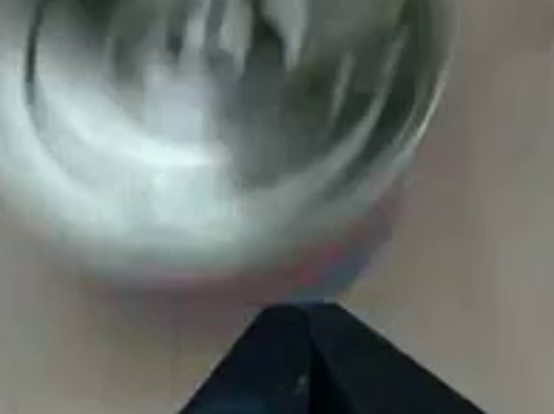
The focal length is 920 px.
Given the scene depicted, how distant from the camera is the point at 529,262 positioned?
6.96 inches

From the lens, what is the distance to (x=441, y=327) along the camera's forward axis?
17.2 cm

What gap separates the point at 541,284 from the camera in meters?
0.175

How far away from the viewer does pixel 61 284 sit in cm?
17.9

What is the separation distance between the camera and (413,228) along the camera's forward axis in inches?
7.12

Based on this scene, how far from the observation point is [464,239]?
180 mm

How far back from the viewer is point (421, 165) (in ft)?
0.613

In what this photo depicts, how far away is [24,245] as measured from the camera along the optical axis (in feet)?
0.601

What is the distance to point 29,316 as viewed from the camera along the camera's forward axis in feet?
0.579
